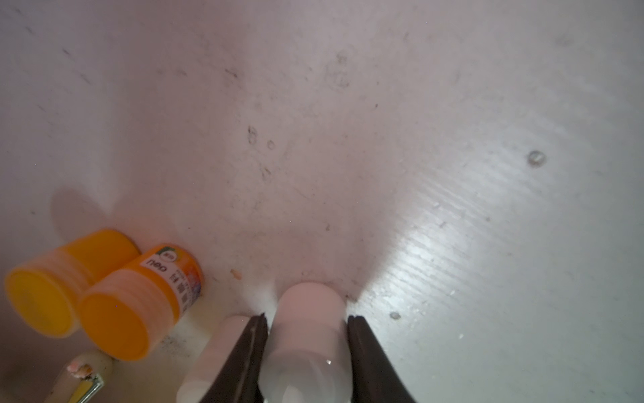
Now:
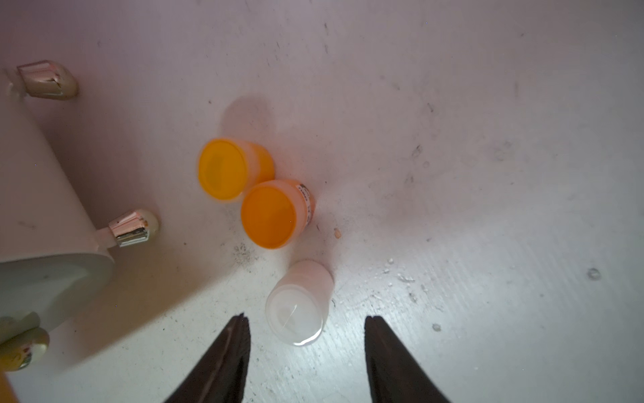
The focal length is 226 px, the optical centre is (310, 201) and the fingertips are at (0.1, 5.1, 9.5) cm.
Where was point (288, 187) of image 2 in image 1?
[124, 275]
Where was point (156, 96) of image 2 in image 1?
out of view
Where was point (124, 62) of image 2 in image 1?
out of view
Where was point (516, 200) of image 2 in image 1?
[394, 124]
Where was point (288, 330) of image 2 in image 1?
out of view
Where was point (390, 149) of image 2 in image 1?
[224, 151]
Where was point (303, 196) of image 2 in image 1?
[156, 269]
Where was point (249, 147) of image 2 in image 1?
[61, 255]
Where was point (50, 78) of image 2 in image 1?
out of view
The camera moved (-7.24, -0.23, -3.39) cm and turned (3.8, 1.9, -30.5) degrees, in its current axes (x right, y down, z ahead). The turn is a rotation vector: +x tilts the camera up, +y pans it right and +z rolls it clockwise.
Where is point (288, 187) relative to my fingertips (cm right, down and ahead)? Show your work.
In image 1: (124, 275)
Lens distortion: small
Corrected for the turn = (124, 275) rotated by (-3.8, -1.9, 30.5) degrees = (93, 182)
Shift in x = 93 - 288 = -195 px
Pixels from centre = 93 - 310 = -217 px
Depth = (focal length * move right - pixels from centre * move ahead) / shift = (226 * (-7.24) - (-217) * (-3.39)) / (-195) = (-1636.24 - 735.63) / (-195) = -2371.87 / (-195) = 12.2 cm
Right of the camera = (x - centre x) * depth / focal length = (288 - 310) * 12.2 / 226 = -1.2 cm
Down from the camera = (y - centre y) * depth / focal length = (187 - 201) * 12.2 / 226 = -0.8 cm
From the fingertips = (right, down, depth) - fingertips = (-1.2, -0.8, 12.2) - (0.1, 5.1, 9.5) = (-1.3, -5.9, 2.7) cm
Would closing now pinch that exact spot? no
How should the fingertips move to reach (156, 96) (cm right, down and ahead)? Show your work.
In image 1: out of view, so can't triangulate
Depth: about 16.7 cm
Right of the camera: about -11.4 cm
Down from the camera: about -7.2 cm
From the fingertips = (right, down, depth) - fingertips = (-11.4, -7.2, 16.7) - (0.1, 5.1, 9.5) = (-11.5, -12.3, 7.2) cm
Would closing now pinch that exact spot? no
